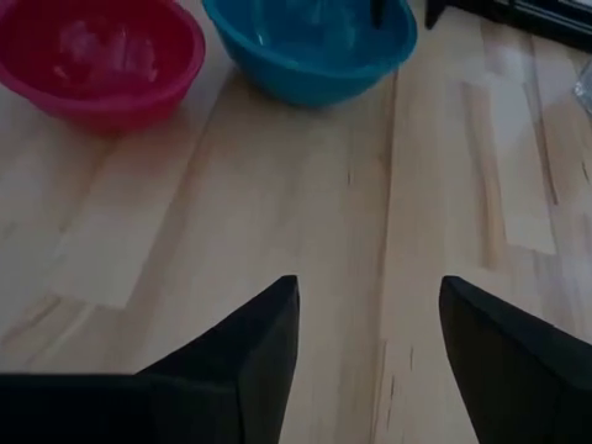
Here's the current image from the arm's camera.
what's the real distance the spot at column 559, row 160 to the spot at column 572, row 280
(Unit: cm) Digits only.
12.3
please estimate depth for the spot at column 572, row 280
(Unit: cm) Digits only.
27.3
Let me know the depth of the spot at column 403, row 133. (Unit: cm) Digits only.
32.0
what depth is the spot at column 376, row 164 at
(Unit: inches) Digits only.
11.7
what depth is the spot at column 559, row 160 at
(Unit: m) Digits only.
0.339
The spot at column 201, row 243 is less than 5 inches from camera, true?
no
